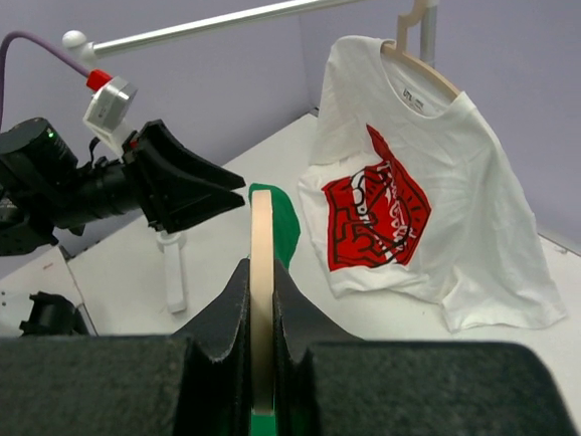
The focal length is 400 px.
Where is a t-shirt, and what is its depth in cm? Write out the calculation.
Pixel: (414, 204)
Opposite edges: (359, 37), (456, 329)
Span in the image = sqrt((456 - 359)^2 + (329 - 37)^2) = 308 px
Real span: about 48.3 cm
Distance from the camera = focal length * real span / span in the image = 400 * 48.3 / 308 = 62.7 cm
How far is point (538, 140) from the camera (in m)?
0.625
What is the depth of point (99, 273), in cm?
81.4
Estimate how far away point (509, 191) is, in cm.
47.3
